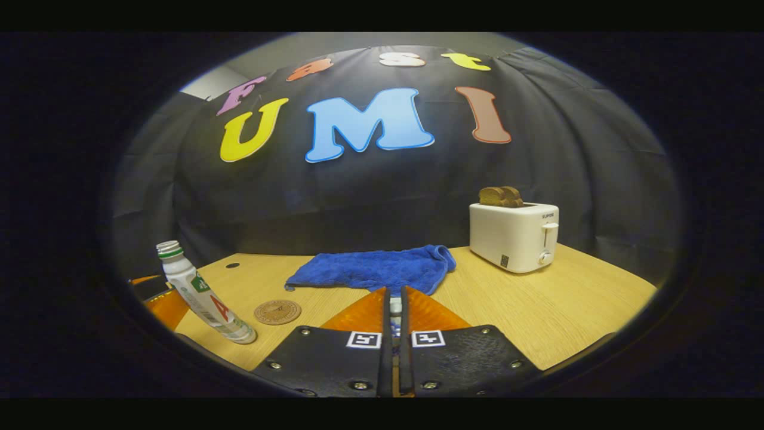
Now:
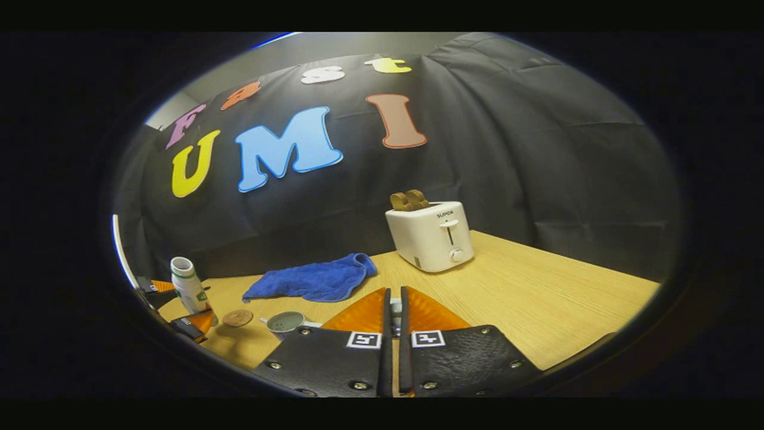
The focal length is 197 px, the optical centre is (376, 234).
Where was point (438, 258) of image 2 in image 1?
[528, 259]
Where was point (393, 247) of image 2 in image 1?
[466, 242]
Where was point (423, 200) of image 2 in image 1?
[518, 198]
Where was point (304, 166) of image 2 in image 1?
[389, 143]
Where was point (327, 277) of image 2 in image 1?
[400, 265]
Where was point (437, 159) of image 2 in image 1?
[518, 160]
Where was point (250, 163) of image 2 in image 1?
[324, 133]
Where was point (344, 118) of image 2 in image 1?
[433, 103]
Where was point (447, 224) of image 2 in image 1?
[548, 226]
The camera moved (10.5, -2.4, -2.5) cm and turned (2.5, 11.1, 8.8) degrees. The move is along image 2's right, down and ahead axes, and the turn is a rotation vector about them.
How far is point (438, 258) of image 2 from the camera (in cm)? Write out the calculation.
Match in image 1: (528, 259)
Lens distortion: too large to triangulate
Depth ≈ 32.8 cm
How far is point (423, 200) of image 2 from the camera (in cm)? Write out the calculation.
Match in image 1: (518, 198)
Lens distortion: too large to triangulate
Depth ≈ 38.4 cm
